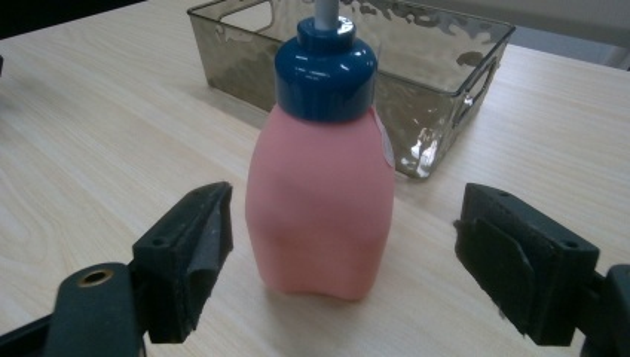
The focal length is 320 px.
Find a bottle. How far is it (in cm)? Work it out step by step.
Pixel: (320, 180)
Opposite edges: (257, 140), (392, 156)
Apparent size = sqrt((392 - 257)^2 + (156 - 140)^2) = 136 px
Physical size ≈ 5.7 cm
Depth = focal length * physical size / apparent size = 320 * 5.7 / 136 = 13.4 cm
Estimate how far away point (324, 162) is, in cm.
12.1
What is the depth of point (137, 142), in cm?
28.8
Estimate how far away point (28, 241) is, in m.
0.213
